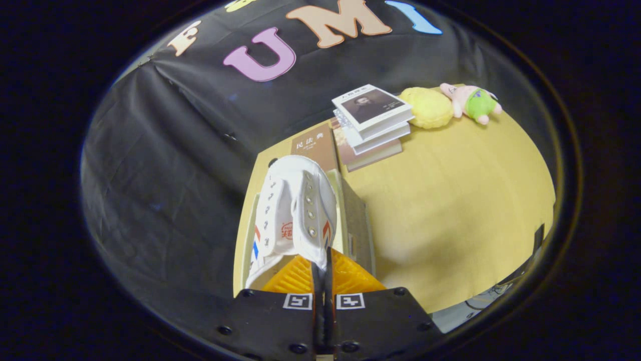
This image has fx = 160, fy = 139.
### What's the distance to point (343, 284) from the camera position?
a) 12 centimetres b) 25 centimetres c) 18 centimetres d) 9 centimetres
d) 9 centimetres

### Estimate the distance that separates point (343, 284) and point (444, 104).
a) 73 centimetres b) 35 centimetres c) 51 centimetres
c) 51 centimetres

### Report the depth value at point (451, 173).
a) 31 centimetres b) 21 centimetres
a) 31 centimetres

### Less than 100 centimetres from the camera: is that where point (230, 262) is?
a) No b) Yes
b) Yes

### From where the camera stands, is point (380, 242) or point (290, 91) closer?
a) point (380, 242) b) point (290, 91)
a) point (380, 242)

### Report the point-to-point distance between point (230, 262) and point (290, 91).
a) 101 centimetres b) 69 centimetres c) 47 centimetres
a) 101 centimetres

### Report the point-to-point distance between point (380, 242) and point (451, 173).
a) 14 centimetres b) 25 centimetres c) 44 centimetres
b) 25 centimetres

